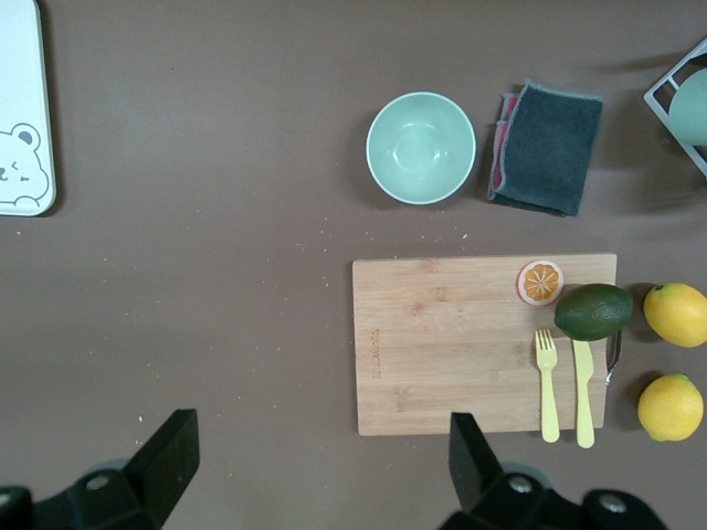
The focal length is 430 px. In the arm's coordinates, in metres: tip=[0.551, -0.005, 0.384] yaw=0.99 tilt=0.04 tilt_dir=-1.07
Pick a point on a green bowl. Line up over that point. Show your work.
Green bowl: pixel (421, 144)
Spot straight below the gripper: (351, 267)
Gap right in the image ≈ 0.085 m
Gap up in the image ≈ 0.149 m
Image right, in the arm's axes = (cos(yaw), sin(yaw)) = (cos(0.99), sin(0.99)) = (0.549, 0.836)
Image up, in the arm's axes = (-sin(yaw), cos(yaw)) = (-0.836, 0.549)
Move = gap right × image right + gap up × image up = 0.085 × (0.549, 0.836) + 0.149 × (-0.836, 0.549) = (-0.078, 0.153) m
Goal = tip + move = (0.551, -0.005) + (-0.078, 0.153) = (0.473, 0.148) m
Length of the move = √((-0.078)² + 0.153²) = 0.172 m
Lined up before moving (within 0.02 m)? 0.172 ≥ 0.02, so no
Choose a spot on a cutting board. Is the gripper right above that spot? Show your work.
Cutting board: pixel (445, 326)
Spot straight below the gripper: (351, 267)
Gap right in the image ≈ 0.120 m
Gap up in the image ≈ -0.075 m
Image right, in the arm's axes = (cos(yaw), sin(yaw)) = (cos(0.99), sin(0.99)) = (0.549, 0.836)
Image up, in the arm's axes = (-sin(yaw), cos(yaw)) = (-0.836, 0.549)
Move = gap right × image right + gap up × image up = 0.120 × (0.549, 0.836) + (-0.075) × (-0.836, 0.549) = (0.129, 0.059) m
Goal = tip + move = (0.551, -0.005) + (0.129, 0.059) = (0.680, 0.054) m
Length of the move = √(0.129² + 0.059²) = 0.142 m
Lined up (within 0.02 m)? 0.142 ≥ 0.02, so no
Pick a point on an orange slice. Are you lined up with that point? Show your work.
Orange slice: pixel (541, 281)
Spot straight below the gripper: (351, 267)
Gap right in the image ≈ 0.236 m
Gap up in the image ≈ -0.016 m
Image right, in the arm's axes = (cos(yaw), sin(yaw)) = (cos(0.99), sin(0.99)) = (0.549, 0.836)
Image up, in the arm's axes = (-sin(yaw), cos(yaw)) = (-0.836, 0.549)
Move = gap right × image right + gap up × image up = 0.236 × (0.549, 0.836) + (-0.016) × (-0.836, 0.549) = (0.143, 0.189) m
Goal = tip + move = (0.551, -0.005) + (0.143, 0.189) = (0.694, 0.184) m
Length of the move = √(0.143² + 0.189²) = 0.237 m
Lined up (within 0.02 m)? 0.237 ≥ 0.02, so no
